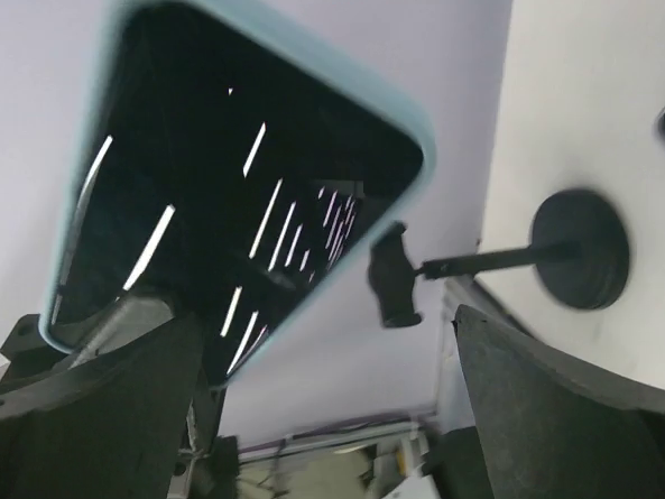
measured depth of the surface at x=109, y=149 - 10 centimeters.
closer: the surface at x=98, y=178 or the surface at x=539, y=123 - The surface at x=98, y=178.
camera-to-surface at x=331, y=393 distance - 72 centimeters.
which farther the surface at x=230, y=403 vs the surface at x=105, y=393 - The surface at x=230, y=403.
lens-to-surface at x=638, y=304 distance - 34 centimeters.
